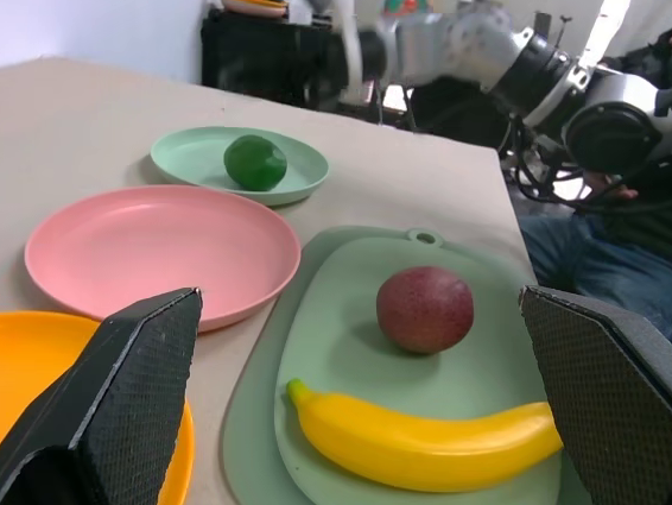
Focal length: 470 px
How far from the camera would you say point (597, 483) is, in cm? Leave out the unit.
7.4

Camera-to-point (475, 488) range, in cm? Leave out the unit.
22.3

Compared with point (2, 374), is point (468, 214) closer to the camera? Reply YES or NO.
NO.

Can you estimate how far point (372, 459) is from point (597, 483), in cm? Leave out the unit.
15.7

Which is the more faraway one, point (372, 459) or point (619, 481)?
point (372, 459)

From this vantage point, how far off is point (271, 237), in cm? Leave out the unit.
39.5

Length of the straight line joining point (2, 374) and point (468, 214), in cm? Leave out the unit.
45.7

